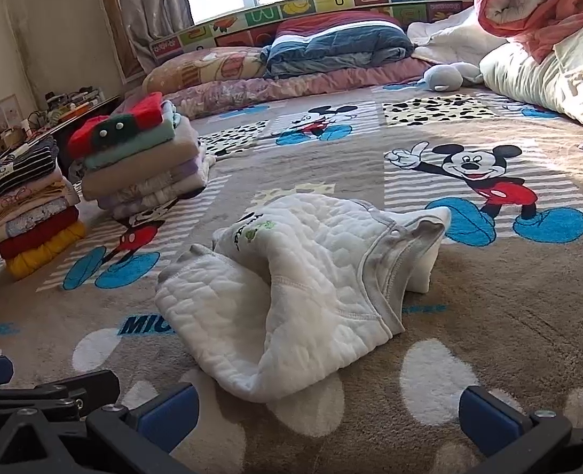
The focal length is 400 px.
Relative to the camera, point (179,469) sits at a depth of 2.4 in.
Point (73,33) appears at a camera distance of 72.9 in.
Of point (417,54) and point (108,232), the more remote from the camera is point (417,54).
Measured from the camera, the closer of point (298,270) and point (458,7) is point (298,270).
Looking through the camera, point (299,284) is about 13.0 in away.
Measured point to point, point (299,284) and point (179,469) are 10.7 in apart.
